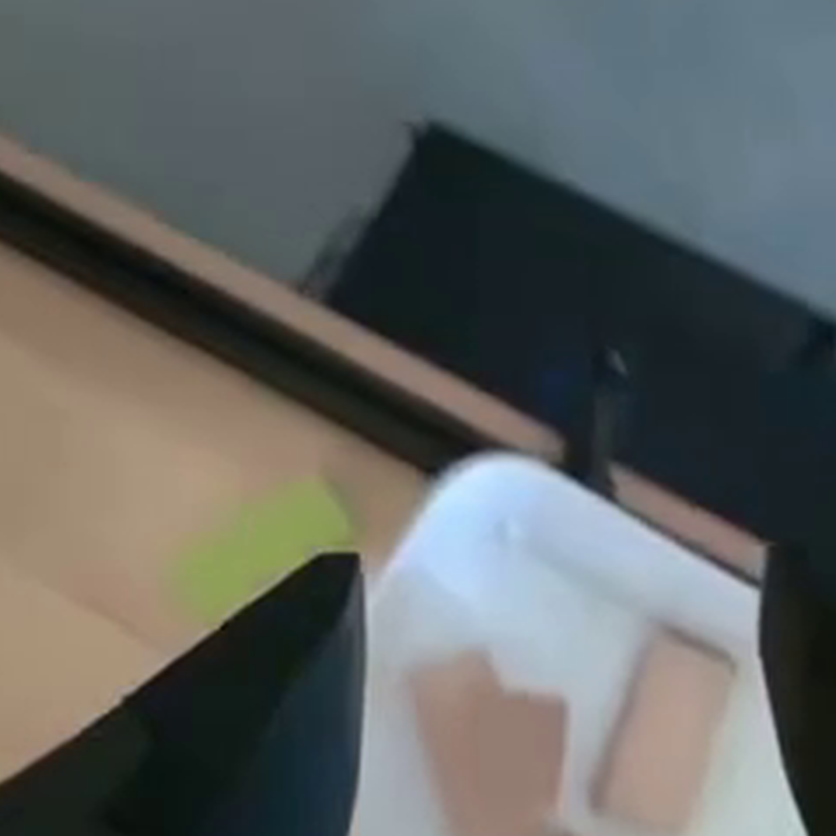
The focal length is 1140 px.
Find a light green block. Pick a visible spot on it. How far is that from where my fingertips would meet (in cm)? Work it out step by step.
Where the fingertips would meet: pixel (584, 614), depth ≈ 10.9 cm
Light green block: pixel (267, 540), depth ≈ 40.5 cm
Ahead = object depth − fingertip depth = 40.5 − 10.9 = 29.6 cm
Right of the fingertips ≈ -8.4 cm
Down from the fingertips ≈ 2.4 cm
Distance = √(ahead² + right² + down²) = √(29.6² + (-8.4)² + 2.4²) = 30.9 cm
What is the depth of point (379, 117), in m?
1.340
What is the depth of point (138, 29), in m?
1.354
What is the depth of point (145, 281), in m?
0.425
